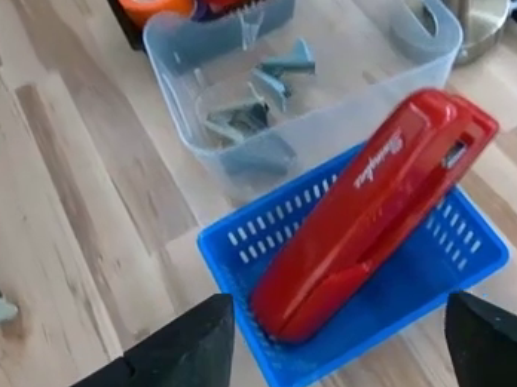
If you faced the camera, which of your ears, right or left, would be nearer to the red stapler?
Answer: left
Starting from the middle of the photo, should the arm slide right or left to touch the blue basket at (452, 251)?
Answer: right
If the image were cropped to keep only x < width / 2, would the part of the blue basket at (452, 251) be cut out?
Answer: yes
